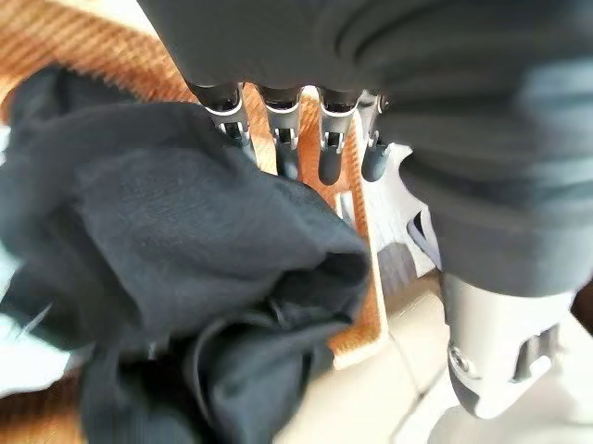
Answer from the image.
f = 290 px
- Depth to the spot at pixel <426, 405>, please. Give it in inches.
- Estimated at 15.6 inches.
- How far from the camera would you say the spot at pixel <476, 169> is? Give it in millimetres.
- I'd estimate 74 millimetres.
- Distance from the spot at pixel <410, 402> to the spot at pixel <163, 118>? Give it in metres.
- Straight line: 0.417 metres.
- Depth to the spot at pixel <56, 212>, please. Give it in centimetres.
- 13.3 centimetres.
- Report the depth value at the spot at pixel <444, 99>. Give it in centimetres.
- It's 6.4 centimetres away.
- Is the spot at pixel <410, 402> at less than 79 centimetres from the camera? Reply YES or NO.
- YES
